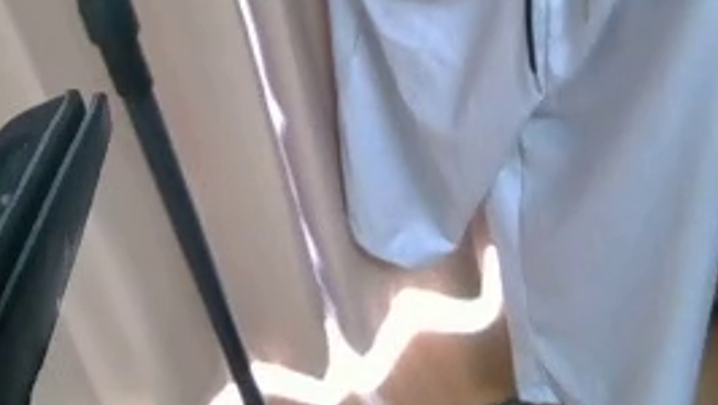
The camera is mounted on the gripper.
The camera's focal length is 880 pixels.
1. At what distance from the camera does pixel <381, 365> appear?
120.9 cm
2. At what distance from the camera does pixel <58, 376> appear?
100.4 cm
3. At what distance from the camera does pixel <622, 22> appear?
51.9 cm
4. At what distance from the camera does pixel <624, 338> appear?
65.2 cm
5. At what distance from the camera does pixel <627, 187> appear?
57.2 cm
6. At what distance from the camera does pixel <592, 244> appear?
63.3 cm
